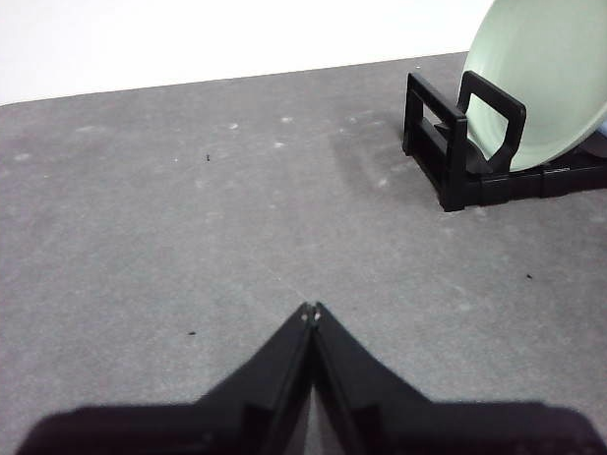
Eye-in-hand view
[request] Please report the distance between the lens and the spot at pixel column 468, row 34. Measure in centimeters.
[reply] 70.7 cm
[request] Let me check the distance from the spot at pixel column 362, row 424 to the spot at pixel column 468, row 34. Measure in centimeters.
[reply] 76.6 cm
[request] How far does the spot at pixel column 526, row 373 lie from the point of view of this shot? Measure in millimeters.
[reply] 229 mm
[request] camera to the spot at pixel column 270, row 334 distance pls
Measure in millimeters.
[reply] 263 mm
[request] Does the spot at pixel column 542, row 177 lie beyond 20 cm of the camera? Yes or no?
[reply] yes
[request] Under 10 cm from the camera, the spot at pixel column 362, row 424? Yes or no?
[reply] yes
